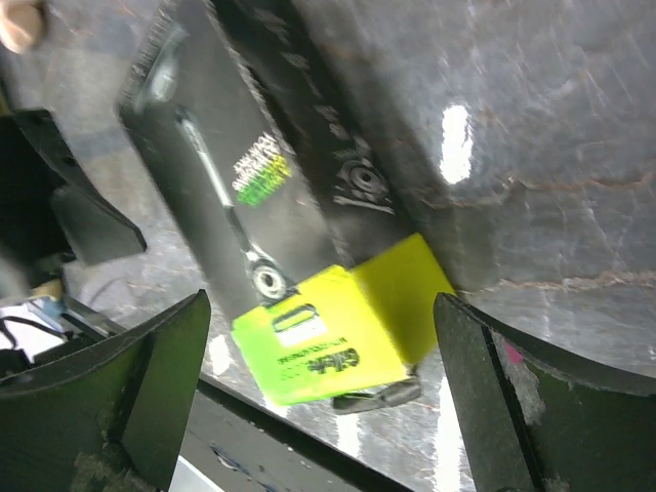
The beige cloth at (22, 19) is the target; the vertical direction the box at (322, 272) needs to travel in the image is up.
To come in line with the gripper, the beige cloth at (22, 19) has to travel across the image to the right.
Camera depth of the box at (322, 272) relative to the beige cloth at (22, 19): closer.
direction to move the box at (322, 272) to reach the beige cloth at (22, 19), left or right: left
